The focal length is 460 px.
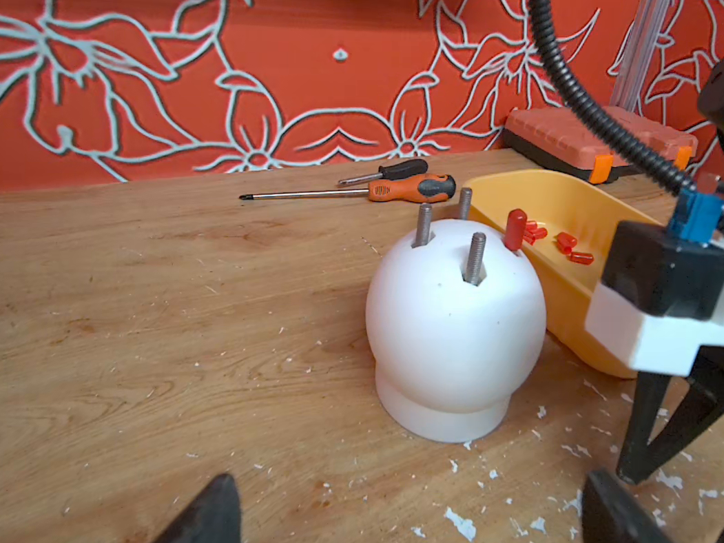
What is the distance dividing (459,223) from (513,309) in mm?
64

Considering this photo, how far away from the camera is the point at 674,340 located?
0.545ft

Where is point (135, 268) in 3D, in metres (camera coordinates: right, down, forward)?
(-0.197, -0.005, 0.433)

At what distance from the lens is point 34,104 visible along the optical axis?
0.517 meters

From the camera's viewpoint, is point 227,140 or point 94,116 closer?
point 94,116

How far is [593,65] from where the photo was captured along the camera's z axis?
2.582 ft

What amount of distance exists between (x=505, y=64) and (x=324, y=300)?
0.530 metres

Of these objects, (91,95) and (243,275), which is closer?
(243,275)

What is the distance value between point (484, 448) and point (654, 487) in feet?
0.346

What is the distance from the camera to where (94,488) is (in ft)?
0.903

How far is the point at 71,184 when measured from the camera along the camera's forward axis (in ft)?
1.872

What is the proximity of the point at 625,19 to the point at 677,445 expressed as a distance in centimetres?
79.6

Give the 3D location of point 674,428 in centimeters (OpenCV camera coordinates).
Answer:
(16.8, 7.8, 23.9)

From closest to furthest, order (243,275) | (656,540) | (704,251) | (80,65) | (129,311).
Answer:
(656,540) → (704,251) → (129,311) → (243,275) → (80,65)

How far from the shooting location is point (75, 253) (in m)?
0.446

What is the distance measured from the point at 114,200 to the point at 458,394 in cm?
43.5

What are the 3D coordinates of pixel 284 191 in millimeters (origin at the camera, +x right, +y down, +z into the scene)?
(-91, -94, 571)

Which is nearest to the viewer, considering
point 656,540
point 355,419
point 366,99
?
point 656,540

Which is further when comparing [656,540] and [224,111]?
[224,111]

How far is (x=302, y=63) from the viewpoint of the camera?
59.9cm

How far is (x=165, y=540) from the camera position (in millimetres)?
82

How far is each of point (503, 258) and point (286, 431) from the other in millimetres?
169

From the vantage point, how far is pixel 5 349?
352 millimetres
